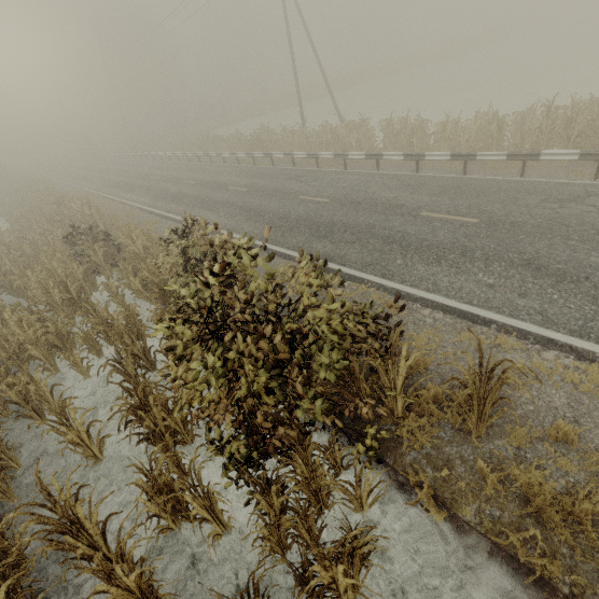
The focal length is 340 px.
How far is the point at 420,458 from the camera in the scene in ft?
17.6

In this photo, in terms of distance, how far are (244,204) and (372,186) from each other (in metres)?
5.91

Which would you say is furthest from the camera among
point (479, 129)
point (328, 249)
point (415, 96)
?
point (415, 96)

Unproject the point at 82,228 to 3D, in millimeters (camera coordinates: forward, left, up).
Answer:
(13398, 8671, 2805)

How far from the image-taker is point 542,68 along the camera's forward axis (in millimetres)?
31837

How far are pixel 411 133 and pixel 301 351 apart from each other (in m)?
16.1

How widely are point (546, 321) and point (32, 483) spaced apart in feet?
34.6

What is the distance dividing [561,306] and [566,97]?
2323cm

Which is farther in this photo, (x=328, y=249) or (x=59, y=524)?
(x=328, y=249)

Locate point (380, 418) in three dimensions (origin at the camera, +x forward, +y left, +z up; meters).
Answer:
(6.00, -1.39, -2.06)

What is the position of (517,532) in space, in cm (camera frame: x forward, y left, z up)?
(440, -272, -292)

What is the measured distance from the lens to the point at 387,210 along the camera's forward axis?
12.1 meters

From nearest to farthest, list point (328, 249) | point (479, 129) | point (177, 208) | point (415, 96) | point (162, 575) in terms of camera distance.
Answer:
point (162, 575) → point (328, 249) → point (479, 129) → point (177, 208) → point (415, 96)

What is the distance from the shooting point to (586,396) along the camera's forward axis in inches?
219

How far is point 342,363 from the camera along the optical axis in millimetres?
4340

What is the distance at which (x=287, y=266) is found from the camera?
11.0 metres

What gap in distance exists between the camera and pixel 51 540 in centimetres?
410

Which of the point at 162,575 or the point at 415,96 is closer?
the point at 162,575

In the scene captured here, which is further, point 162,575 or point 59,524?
point 162,575
